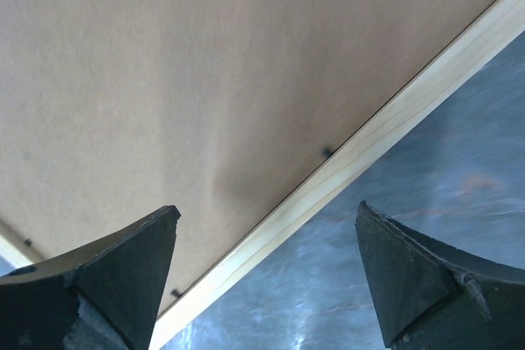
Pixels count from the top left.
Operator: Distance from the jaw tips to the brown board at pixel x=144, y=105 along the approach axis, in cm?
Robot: I'd say 5.8 cm.
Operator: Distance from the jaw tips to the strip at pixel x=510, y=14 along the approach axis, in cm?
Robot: I'd say 5.5 cm.
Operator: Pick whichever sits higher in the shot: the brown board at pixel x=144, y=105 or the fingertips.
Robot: In the shot, the brown board at pixel x=144, y=105 appears higher than the fingertips.
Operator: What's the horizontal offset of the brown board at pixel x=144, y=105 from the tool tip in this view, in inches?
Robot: 2.6 in left to line up with the brown board at pixel x=144, y=105.
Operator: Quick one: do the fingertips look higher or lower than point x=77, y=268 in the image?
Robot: The fingertips are higher in the image.
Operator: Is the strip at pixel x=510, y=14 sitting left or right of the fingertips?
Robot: Right for the strip at pixel x=510, y=14.
